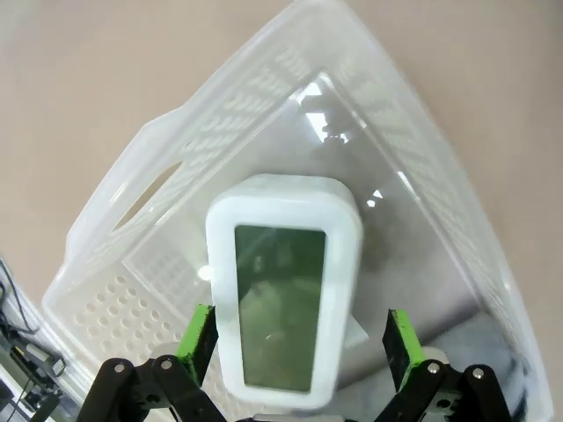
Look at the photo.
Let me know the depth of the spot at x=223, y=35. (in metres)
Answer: 0.154 metres
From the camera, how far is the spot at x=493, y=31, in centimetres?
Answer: 12.8 centimetres
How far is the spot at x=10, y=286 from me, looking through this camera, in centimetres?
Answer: 47.7 centimetres
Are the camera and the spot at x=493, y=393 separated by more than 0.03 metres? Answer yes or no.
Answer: yes
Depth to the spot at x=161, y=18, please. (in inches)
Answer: 6.0 inches
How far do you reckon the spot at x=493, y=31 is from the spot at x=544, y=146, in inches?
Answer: 3.0 inches
